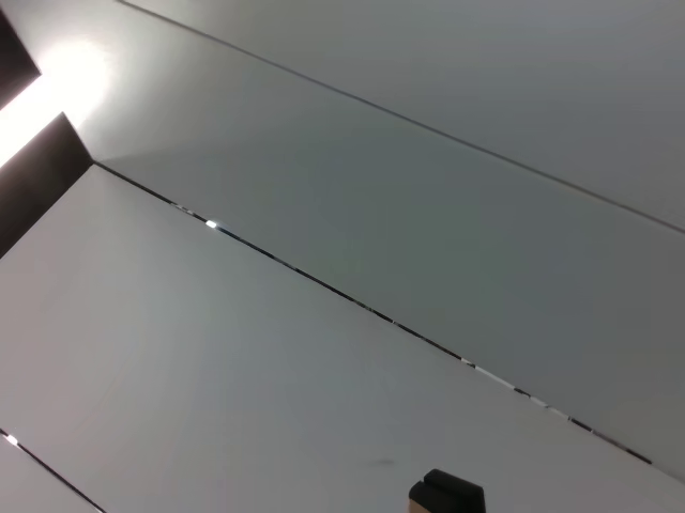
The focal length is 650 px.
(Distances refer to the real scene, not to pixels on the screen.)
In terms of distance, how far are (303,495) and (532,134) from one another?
53.4cm

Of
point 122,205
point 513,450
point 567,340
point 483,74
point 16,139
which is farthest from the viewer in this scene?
point 16,139

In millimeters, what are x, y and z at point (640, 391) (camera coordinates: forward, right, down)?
(704, 313, 144)

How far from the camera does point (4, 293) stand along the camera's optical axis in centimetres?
102.0

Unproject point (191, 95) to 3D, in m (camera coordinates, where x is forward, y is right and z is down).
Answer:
(0.771, -0.188, -0.192)

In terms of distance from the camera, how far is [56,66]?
36.42 inches

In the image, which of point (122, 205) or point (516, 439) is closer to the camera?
point (516, 439)

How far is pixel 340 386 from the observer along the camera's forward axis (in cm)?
88.1

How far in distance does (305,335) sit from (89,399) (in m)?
0.312

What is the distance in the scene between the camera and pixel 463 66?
0.501 meters

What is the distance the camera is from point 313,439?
84.7 cm

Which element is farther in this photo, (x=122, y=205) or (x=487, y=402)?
(x=122, y=205)

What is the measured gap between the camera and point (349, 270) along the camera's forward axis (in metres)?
0.889

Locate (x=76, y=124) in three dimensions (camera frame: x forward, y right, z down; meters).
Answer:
(1.050, -0.439, -0.215)

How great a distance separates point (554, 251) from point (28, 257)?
83.6cm

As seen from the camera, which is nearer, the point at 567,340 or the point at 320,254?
the point at 567,340

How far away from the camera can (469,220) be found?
2.126 feet

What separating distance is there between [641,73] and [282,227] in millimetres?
563

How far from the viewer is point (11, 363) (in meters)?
0.952

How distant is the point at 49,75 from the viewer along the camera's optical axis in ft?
3.154

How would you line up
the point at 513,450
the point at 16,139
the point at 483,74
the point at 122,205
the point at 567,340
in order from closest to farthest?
the point at 483,74
the point at 567,340
the point at 513,450
the point at 122,205
the point at 16,139

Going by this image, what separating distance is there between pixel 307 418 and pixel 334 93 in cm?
44.6

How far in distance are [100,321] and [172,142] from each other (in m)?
0.296
